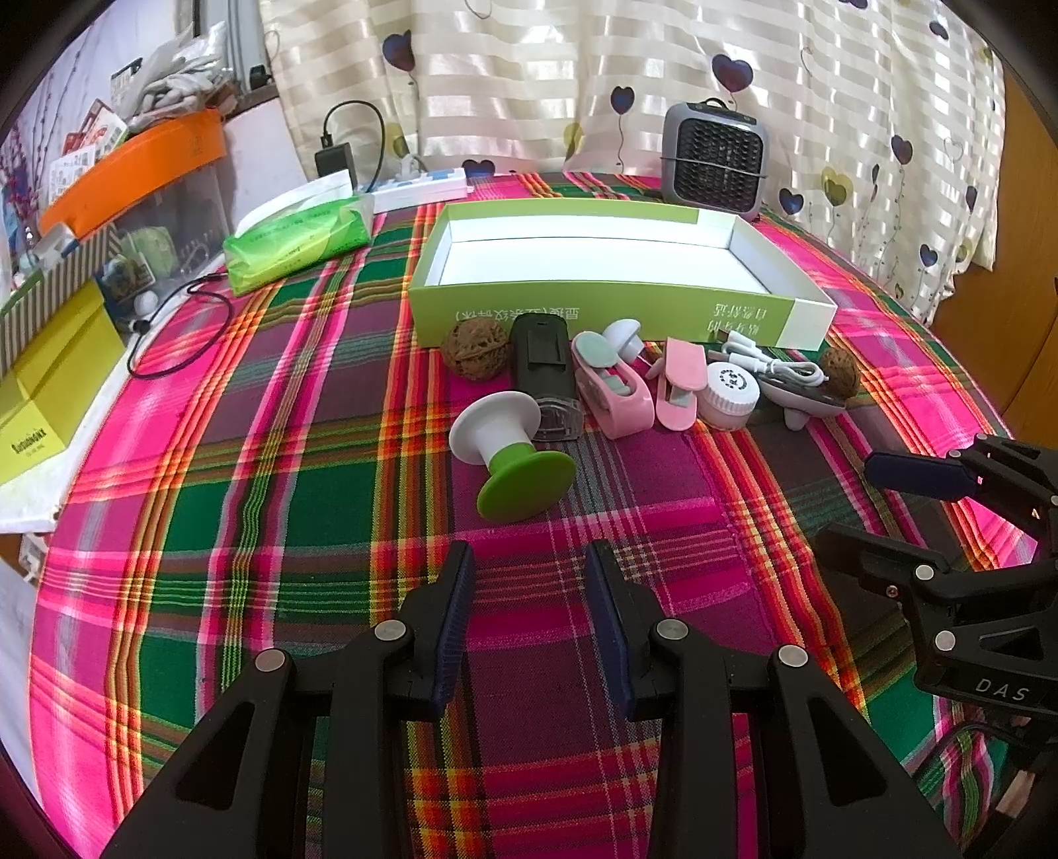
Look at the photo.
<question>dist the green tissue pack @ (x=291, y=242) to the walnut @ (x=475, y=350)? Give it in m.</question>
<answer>Close to 0.246 meters.</answer>
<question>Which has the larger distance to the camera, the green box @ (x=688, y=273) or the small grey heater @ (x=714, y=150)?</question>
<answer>The small grey heater is more distant.</answer>
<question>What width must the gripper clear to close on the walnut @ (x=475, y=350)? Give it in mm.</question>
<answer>Looks like 29 millimeters.</answer>
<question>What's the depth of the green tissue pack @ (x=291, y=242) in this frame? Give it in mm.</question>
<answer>270 millimeters, roughly.</answer>
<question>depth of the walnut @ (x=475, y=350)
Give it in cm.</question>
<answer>Its depth is about 16.7 centimeters.</answer>
